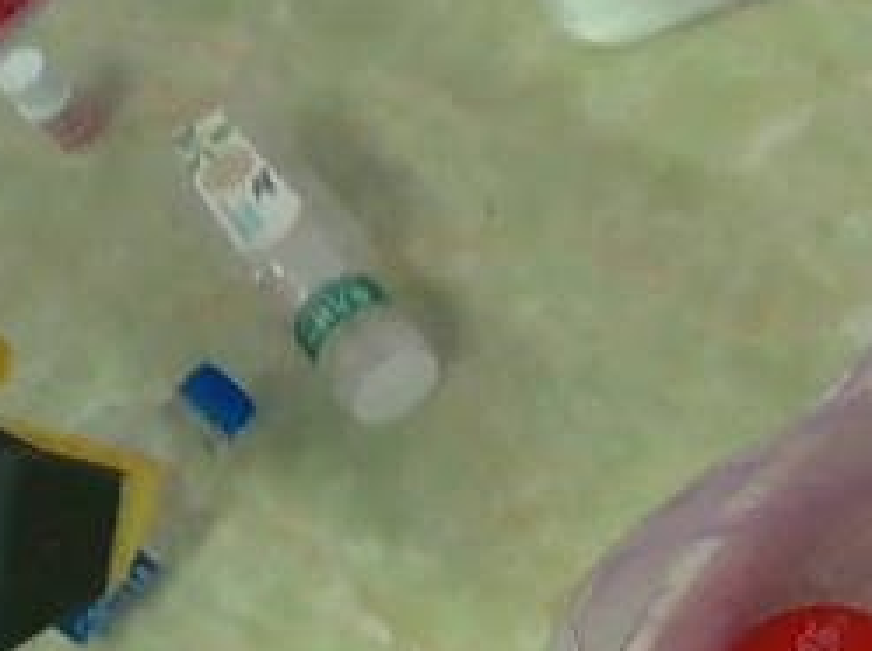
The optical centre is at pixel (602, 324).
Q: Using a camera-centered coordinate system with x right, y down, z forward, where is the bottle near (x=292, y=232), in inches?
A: (-4.8, -1.4, 21.3)
